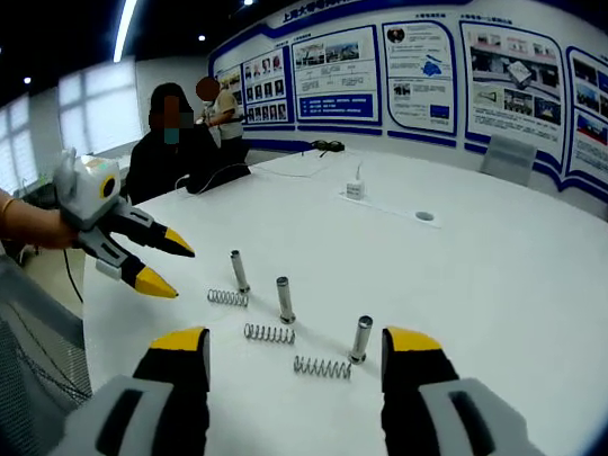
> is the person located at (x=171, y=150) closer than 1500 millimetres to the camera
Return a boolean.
True
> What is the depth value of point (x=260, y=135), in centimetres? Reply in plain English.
Point (x=260, y=135) has a depth from the camera of 352.8 centimetres.
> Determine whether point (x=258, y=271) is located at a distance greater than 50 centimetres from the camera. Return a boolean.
False
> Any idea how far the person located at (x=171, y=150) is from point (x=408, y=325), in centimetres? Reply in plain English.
The vector from the person located at (x=171, y=150) to point (x=408, y=325) has a length of 94.4 centimetres.
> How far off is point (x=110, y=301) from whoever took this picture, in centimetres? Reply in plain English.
The depth of point (x=110, y=301) is 25.4 centimetres.
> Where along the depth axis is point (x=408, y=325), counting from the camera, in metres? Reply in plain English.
The camera is separated from point (x=408, y=325) by 0.224 metres.
